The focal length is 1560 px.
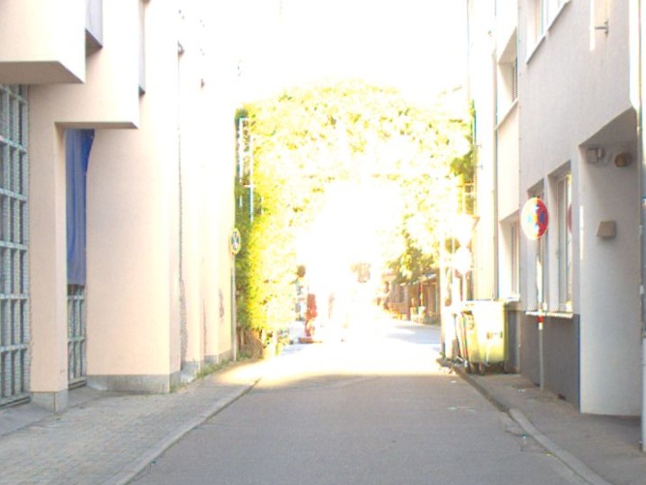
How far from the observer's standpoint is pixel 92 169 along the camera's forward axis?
24925 millimetres

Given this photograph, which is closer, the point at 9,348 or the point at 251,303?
the point at 9,348

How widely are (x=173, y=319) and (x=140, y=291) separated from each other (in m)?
0.71

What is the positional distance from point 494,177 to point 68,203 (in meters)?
16.2

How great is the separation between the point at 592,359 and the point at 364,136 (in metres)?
20.8

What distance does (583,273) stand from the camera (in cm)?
2042

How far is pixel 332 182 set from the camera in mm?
41326

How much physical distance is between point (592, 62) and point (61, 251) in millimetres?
7239

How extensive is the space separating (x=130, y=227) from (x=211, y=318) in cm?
974

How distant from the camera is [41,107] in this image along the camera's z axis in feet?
67.2

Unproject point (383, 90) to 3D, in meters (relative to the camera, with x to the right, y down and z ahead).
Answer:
(1.59, -3.79, 40.93)

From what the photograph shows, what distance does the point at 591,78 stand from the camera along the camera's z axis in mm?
19682

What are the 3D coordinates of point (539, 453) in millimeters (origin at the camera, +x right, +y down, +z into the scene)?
(2279, 2126, 16371)

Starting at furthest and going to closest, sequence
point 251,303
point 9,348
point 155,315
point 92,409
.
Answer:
point 251,303 > point 155,315 > point 92,409 > point 9,348

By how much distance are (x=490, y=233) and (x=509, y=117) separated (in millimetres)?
5200

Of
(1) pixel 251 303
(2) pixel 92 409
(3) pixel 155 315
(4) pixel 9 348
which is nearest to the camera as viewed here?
(4) pixel 9 348

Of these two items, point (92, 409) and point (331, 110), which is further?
point (331, 110)

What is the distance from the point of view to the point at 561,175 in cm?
2361

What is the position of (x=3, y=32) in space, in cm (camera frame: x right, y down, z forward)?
(-309, -194, 1532)

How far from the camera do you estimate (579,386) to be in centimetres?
2047

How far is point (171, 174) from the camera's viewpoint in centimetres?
2513

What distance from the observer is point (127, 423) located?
1891 centimetres
